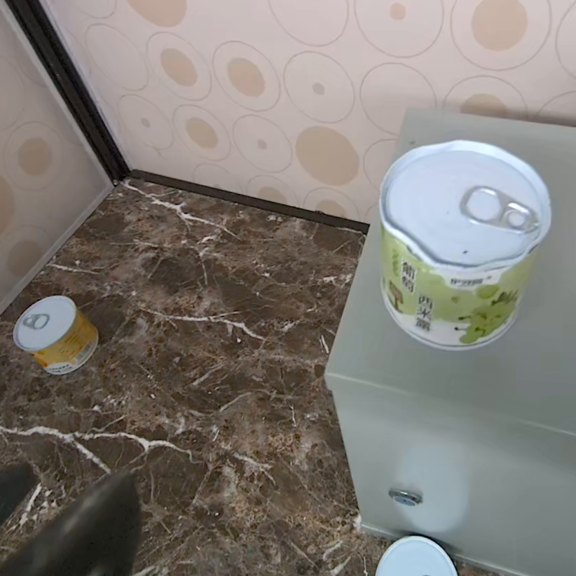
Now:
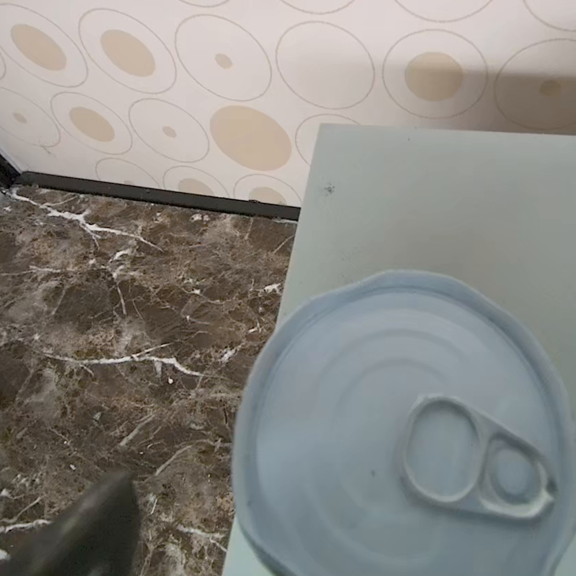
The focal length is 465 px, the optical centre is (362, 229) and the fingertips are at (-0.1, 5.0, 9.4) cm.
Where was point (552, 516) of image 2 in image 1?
[536, 231]
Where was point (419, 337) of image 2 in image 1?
[473, 164]
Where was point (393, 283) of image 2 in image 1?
[461, 140]
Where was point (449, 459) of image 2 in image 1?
[486, 207]
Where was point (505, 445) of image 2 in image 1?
[515, 206]
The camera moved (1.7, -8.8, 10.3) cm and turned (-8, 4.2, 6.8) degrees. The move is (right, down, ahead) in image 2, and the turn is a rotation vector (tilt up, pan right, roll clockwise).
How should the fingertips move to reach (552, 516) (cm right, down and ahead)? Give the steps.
Match in image 1: (536, 231)
Lens distortion: small
With the camera's turn undone = (536, 231) rotated by (8, -4.2, -6.8) degrees = (495, 148)
Disparity in y = 148 - 516 = -368 px
Pixels from centre = 148 - 229 = -81 px
Depth = (focal length · move down - pixels from centre · move ahead) / disparity = (465 · (-8.8) - (-81) · 10.3) / (-368) = (-4092 - (-834.3)) / (-368) = -3257.7 / (-368) = 8.9 cm
Right of the camera ≈ 3.6 cm
Down from the camera ≈ 5.1 cm
Offset = (right, down, depth) - fingertips = (3.6, 5.1, 8.9) - (-0.1, 5.0, 9.4) = (3.7, 0.1, -0.5) cm
Would closing now pinch that exact spot? maybe
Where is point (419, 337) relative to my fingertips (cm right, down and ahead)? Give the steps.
Match in image 1: (473, 164)
Lens distortion: small
With the camera's turn undone = (473, 164) rotated by (8, -4.2, -6.8) degrees = (428, 87)
Disparity in y = 87 - 337 = -250 px
Pixels from centre = 87 - 229 = -142 px
Depth = (focal length · move down - pixels from centre · move ahead) / disparity = (465 · (-8.8) - (-142) · 10.3) / (-250) = (-4092 - (-1462.6)) / (-250) = -2629.4 / (-250) = 10.5 cm
Right of the camera = (x - centre x) · depth / focal length = (419 - 362) · 10.5 / 465 = 1.3 cm
Down from the camera = (y - centre y) · depth / focal length = (337 - 229) · 10.5 / 465 = 2.4 cm
Offset = (right, down, depth) - fingertips = (1.3, 2.4, 10.5) - (-0.1, 5.0, 9.4) = (1.4, -2.6, 1.1) cm
Would closing now pinch that exact spot? no
